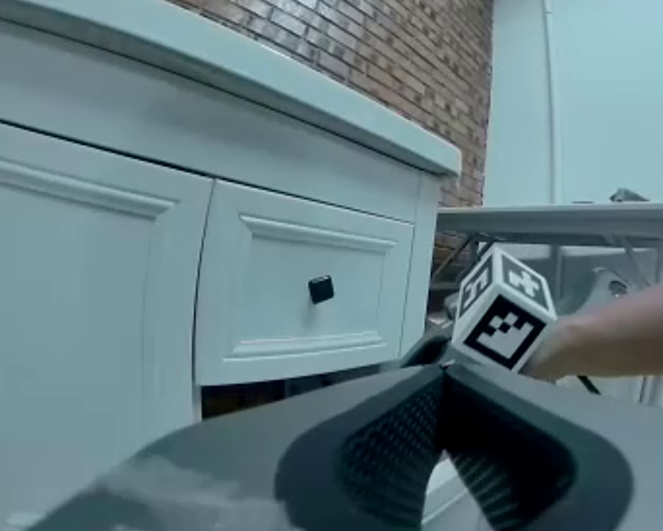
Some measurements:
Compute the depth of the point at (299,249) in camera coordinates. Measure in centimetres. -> 37.1 cm
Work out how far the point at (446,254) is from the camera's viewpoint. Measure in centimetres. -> 108.3 cm
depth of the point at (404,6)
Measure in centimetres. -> 86.4 cm
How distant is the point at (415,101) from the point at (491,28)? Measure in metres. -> 0.884 m
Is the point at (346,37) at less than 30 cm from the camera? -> No
